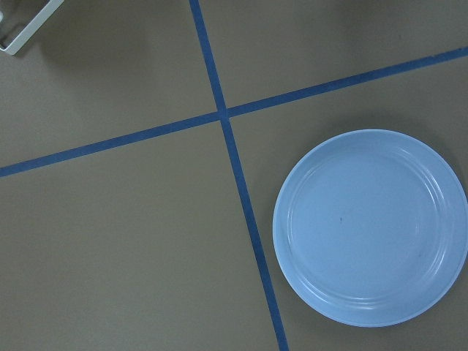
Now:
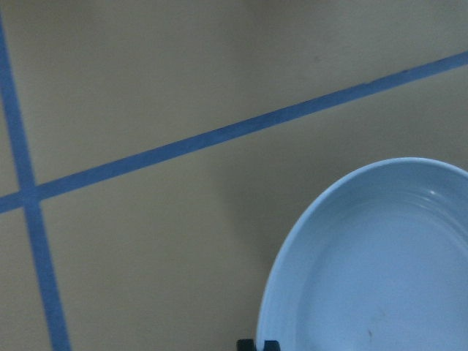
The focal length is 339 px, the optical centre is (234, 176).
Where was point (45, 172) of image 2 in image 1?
[232, 100]
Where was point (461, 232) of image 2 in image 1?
out of view
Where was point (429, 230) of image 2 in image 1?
out of view
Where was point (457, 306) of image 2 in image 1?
out of view
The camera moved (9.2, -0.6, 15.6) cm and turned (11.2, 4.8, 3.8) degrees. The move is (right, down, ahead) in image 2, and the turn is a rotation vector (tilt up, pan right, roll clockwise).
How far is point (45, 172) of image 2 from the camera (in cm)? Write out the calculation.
Same point in image 1: (232, 100)
Lens distortion: small
Corrected for the turn = (232, 100) rotated by (-11.2, -4.8, -3.8) degrees = (201, 169)
Shift in x = 201 - 45 = 156 px
Pixels from centre = 201 - 234 = -33 px
Depth = (focal length × move right - pixels from centre × move ahead) / shift = (339 × 9.2 - (-33) × 15.6) / 156 = (3118.8 - (-514.8)) / 156 = 3633.6 / 156 = 23.3 cm
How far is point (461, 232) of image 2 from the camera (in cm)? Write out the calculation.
Same point in image 1: out of view, so can't triangulate
Estimated depth ≈ 21.5 cm
